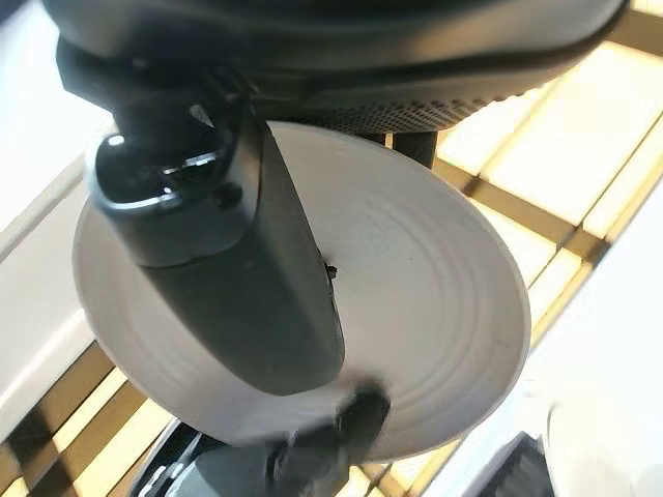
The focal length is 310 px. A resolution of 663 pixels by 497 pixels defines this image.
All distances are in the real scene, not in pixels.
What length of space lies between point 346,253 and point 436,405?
95 mm

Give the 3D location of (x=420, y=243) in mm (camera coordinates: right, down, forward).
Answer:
(37, -7, 126)

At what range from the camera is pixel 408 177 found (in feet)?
0.33

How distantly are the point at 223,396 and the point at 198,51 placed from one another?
0.555 ft

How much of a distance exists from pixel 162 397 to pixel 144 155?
15.3 cm

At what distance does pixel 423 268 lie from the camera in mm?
135

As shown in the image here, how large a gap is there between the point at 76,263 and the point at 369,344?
0.14m

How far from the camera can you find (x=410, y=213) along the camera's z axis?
11.5 centimetres

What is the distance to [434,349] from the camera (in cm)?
15.8

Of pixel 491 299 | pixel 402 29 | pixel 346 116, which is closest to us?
pixel 402 29

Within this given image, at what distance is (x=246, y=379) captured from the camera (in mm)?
80

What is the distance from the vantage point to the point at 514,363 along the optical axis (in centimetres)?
13.6

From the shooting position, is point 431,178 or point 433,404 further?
point 433,404

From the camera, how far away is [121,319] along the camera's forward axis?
0.15 metres

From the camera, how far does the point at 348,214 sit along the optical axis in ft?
0.42

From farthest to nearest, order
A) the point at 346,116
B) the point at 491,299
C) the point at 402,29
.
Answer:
1. the point at 491,299
2. the point at 346,116
3. the point at 402,29

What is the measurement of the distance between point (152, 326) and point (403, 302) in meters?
0.12

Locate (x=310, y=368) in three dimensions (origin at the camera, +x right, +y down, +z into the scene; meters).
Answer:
(-0.005, 0.028, 0.081)

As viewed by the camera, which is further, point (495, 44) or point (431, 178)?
point (431, 178)

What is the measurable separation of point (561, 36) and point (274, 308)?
64 mm

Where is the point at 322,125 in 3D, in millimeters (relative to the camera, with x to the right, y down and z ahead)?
(-1, -35, 82)

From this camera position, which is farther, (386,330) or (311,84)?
(386,330)

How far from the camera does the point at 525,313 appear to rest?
0.12 metres
